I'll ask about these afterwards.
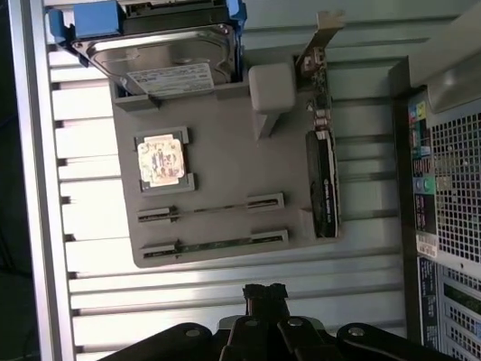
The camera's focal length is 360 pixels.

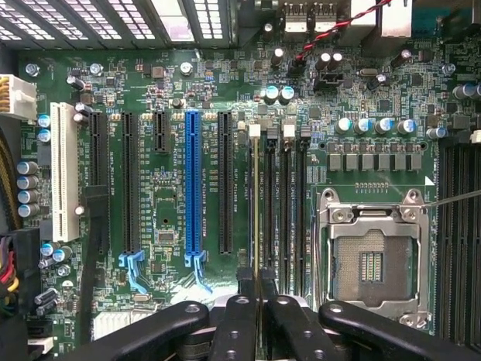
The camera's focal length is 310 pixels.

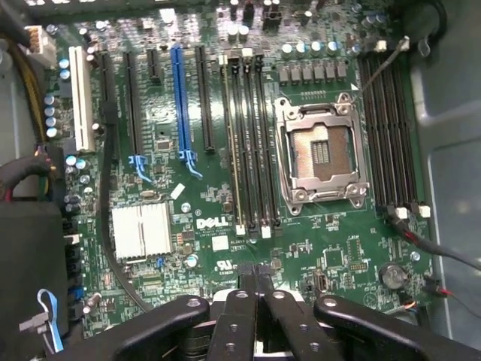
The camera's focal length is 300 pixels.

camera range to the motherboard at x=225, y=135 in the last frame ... 25.6 cm
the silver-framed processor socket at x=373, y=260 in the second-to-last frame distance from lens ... 19.8 cm
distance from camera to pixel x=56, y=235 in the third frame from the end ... 37.4 cm
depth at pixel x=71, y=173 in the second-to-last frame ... 19.2 cm
